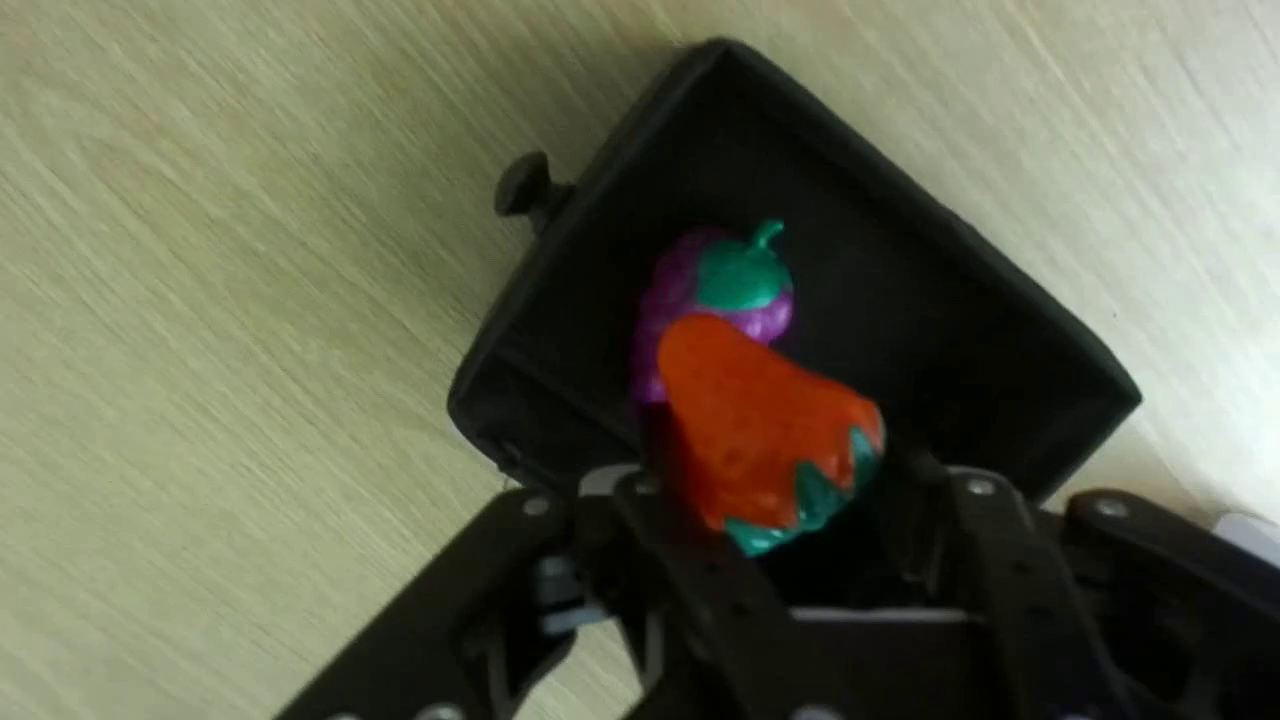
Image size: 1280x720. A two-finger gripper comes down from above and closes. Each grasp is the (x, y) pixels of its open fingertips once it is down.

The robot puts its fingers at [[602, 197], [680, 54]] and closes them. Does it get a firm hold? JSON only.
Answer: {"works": false, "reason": "too_narrow"}

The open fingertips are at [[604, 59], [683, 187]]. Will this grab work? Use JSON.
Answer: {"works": true}

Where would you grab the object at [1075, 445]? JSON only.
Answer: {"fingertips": [[874, 227], [933, 165]]}

